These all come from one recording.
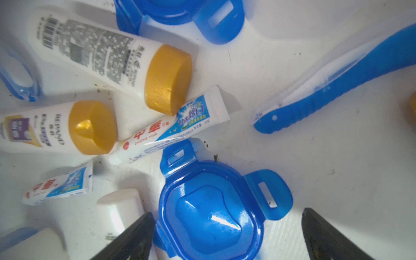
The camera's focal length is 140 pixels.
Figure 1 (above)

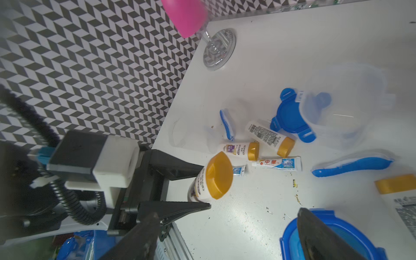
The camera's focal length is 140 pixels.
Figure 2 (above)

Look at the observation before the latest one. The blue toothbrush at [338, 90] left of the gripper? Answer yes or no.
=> No
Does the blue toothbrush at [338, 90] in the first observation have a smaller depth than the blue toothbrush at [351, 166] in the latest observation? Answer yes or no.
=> Yes
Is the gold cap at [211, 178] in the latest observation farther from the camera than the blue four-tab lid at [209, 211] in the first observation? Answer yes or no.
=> Yes
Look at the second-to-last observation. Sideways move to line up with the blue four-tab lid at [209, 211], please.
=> Left by 0.8 cm
